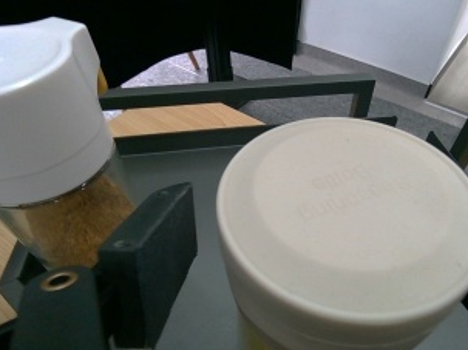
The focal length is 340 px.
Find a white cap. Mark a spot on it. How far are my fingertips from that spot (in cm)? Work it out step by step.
Where the fingertips would meet: pixel (307, 210), depth ≈ 11.2 cm
White cap: pixel (27, 108), depth ≈ 11.2 cm
Forward = object depth - fingertip depth = 11.2 - 11.2 = 0.0 cm
Right of the fingertips ≈ -9.4 cm
Down from the fingertips ≈ -3.4 cm
Distance = sqrt(forward^2 + right^2 + down^2) = sqrt(0.0^2 + (-9.4)^2 + (-3.4)^2) = 10.0 cm
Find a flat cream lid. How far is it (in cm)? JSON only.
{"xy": [351, 224], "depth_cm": 5.7}
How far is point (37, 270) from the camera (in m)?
0.184
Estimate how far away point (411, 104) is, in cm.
177.3
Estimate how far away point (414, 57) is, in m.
1.754
